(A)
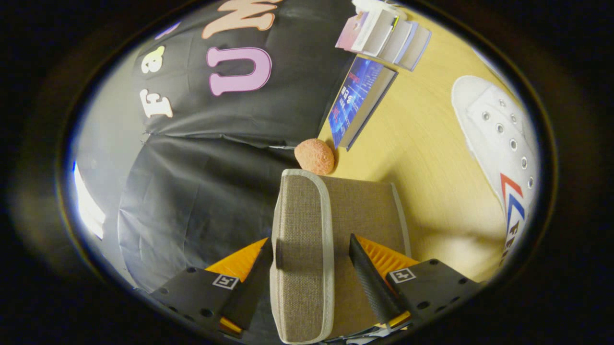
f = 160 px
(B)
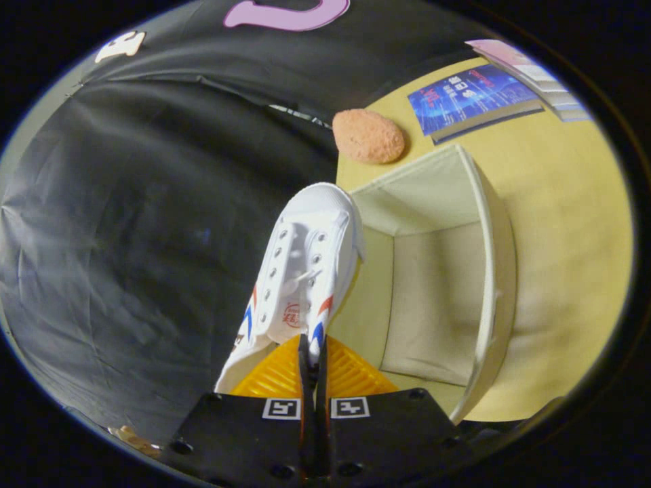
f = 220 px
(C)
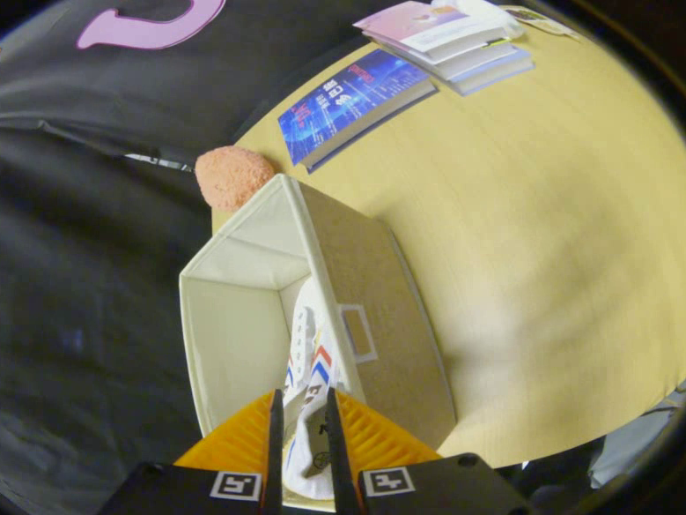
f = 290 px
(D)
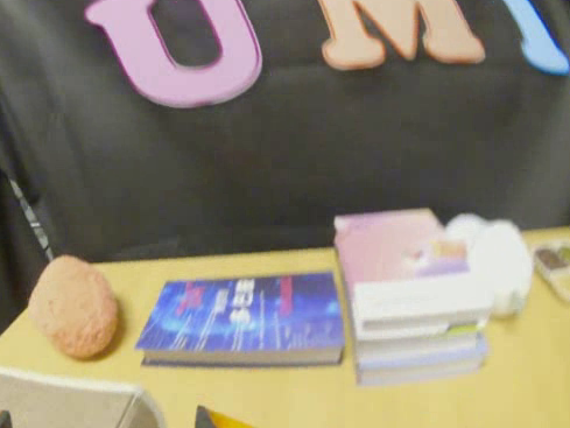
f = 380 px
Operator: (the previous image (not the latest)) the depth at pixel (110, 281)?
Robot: about 48.2 cm
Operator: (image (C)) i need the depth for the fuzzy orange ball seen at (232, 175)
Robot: about 44.5 cm
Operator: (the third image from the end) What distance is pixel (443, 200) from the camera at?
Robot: about 20.6 cm
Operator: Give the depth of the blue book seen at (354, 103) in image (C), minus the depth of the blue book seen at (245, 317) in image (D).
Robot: -10.7 cm
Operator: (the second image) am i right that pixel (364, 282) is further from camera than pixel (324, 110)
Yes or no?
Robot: no
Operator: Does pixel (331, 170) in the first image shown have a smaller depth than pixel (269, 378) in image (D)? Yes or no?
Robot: no
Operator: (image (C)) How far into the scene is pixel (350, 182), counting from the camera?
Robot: about 41.1 cm
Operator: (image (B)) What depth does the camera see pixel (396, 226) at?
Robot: about 30.7 cm
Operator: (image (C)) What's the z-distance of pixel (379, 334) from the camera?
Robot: about 18.7 cm
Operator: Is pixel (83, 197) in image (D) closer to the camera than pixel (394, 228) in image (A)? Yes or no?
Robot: no
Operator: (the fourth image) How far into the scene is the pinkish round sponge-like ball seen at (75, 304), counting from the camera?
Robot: about 45.3 cm
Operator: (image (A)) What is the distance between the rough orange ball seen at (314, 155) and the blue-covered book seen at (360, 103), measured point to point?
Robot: about 22.9 cm
